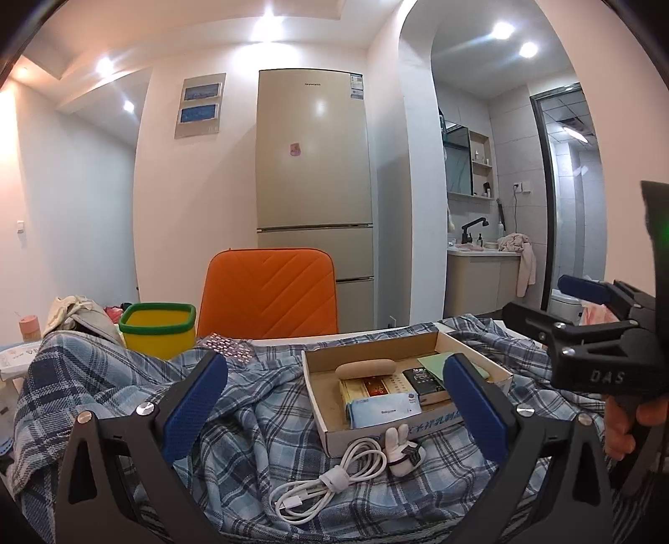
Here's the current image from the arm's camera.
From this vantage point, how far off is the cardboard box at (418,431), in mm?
224 mm
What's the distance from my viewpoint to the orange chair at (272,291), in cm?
60 cm
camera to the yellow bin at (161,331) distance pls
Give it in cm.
33 cm
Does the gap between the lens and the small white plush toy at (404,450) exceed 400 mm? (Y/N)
N
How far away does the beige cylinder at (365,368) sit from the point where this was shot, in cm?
31 cm
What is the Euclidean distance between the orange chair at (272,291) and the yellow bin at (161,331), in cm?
30 cm
